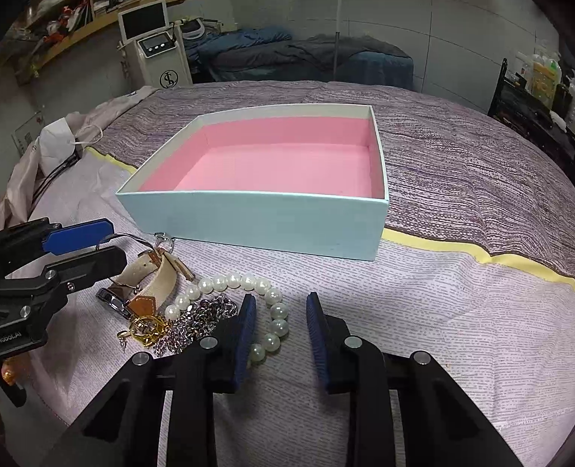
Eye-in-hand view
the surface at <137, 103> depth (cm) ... 51.3
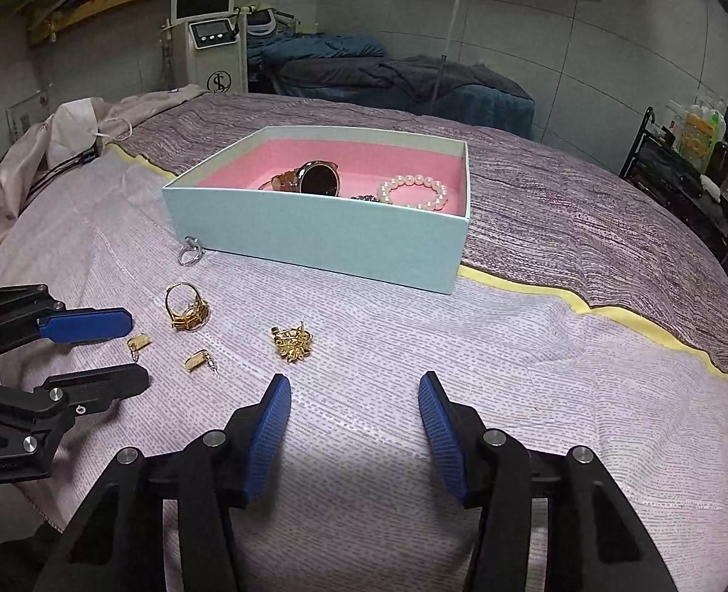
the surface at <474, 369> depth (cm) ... 13.3
